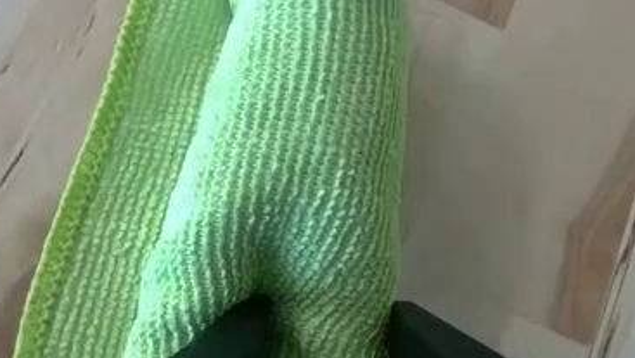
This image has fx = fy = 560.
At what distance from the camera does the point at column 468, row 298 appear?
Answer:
Approximately 0.104 meters
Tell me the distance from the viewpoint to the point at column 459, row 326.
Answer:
Approximately 0.103 meters
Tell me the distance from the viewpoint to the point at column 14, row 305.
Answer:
Approximately 0.089 meters
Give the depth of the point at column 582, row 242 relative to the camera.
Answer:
Approximately 0.110 meters
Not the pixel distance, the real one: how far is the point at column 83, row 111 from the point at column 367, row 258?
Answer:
Approximately 0.056 meters
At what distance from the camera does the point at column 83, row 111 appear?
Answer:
Approximately 0.097 meters
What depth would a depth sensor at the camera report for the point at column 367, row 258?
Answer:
Approximately 0.095 meters
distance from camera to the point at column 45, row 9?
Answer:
Approximately 0.099 meters
